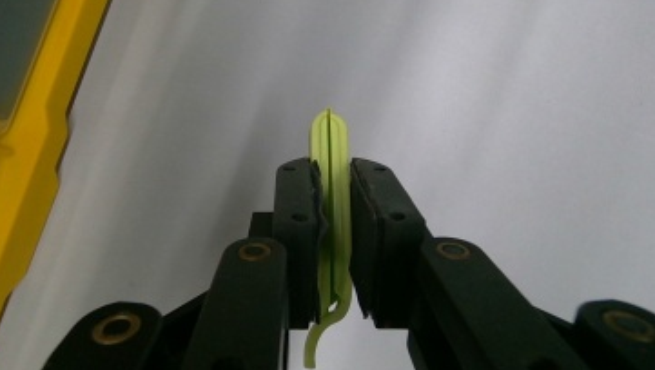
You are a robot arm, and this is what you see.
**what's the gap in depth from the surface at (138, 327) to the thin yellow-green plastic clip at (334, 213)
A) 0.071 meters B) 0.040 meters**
B

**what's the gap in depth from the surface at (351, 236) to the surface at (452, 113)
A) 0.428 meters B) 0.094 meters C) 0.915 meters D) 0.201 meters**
B

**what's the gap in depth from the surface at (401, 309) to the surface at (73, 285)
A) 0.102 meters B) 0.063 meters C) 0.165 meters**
A

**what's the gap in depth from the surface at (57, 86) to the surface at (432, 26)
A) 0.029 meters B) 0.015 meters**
A

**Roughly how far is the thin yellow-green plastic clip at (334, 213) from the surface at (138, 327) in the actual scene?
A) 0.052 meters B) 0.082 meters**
A

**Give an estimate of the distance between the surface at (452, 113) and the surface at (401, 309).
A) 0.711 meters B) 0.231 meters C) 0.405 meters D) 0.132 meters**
D

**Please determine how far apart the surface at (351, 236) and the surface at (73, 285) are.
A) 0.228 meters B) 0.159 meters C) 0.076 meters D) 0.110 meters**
B

